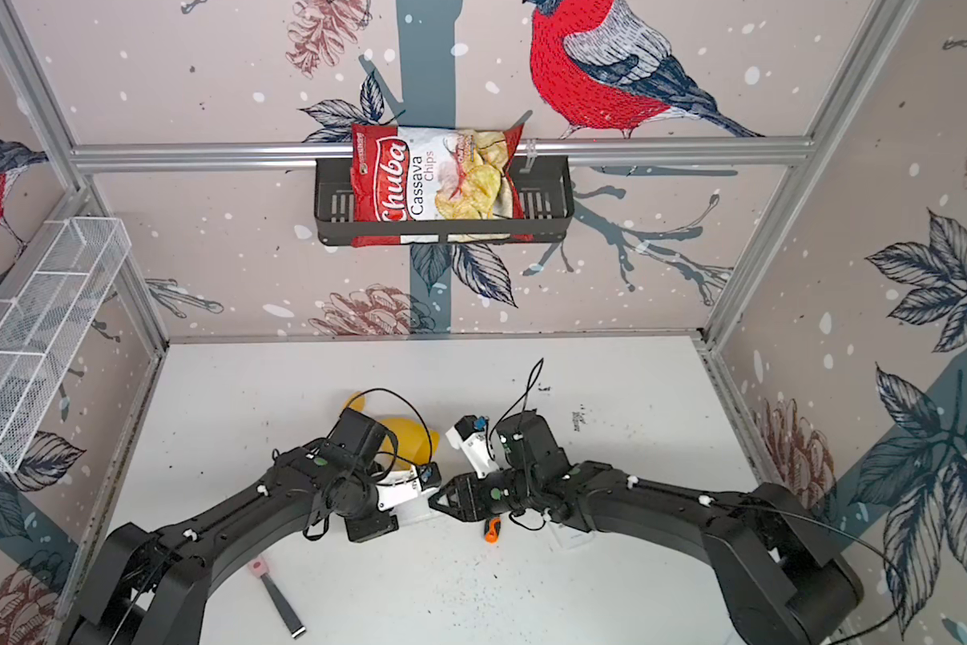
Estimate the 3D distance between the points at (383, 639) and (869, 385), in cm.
78.7
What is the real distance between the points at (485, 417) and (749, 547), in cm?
40.5
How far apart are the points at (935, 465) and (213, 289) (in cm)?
119.8
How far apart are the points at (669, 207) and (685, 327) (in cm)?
32.6
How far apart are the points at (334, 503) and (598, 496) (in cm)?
29.3
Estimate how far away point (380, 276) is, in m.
1.172
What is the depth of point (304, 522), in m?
0.614
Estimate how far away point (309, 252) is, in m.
1.132
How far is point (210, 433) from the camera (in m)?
1.079
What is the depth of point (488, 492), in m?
0.801
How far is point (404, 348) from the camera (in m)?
1.263
